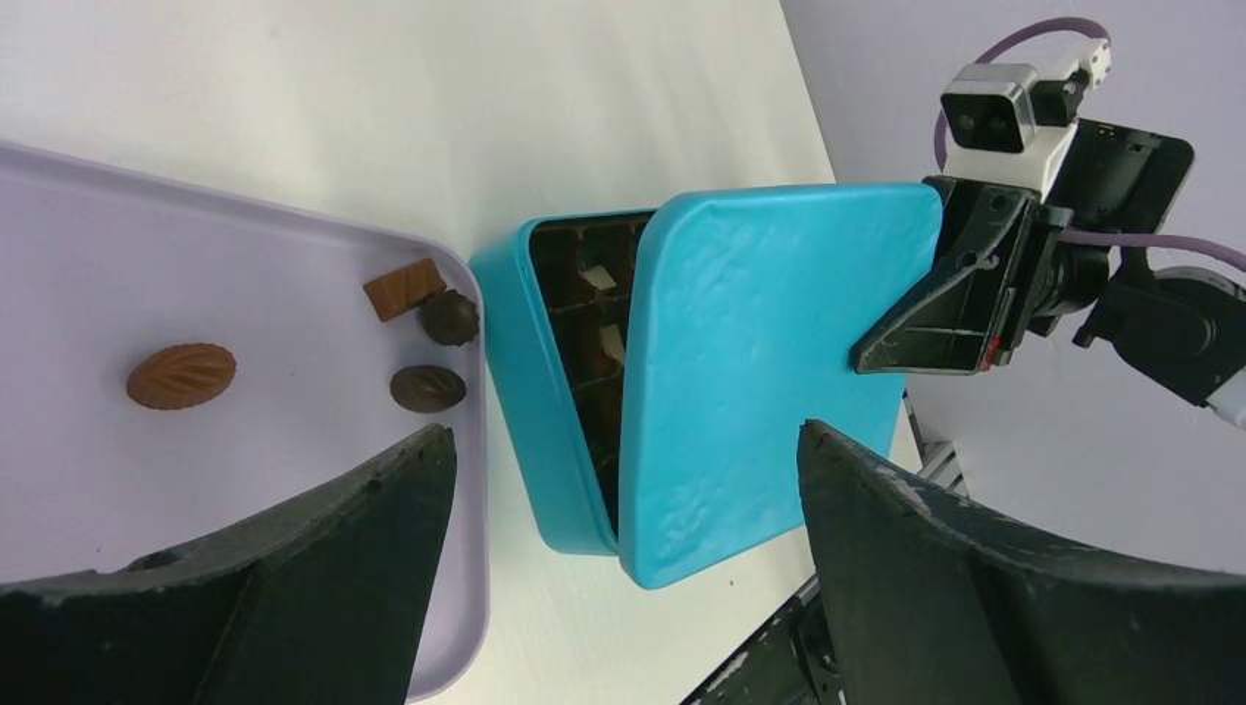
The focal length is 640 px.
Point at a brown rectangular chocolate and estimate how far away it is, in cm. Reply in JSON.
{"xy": [400, 290], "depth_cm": 31.1}
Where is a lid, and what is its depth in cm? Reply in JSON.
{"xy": [776, 268], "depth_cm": 26.3}
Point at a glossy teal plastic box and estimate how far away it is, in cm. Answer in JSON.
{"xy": [676, 319], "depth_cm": 24.2}
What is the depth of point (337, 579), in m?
0.088
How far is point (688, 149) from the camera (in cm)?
52.2
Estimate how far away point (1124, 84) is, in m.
0.592
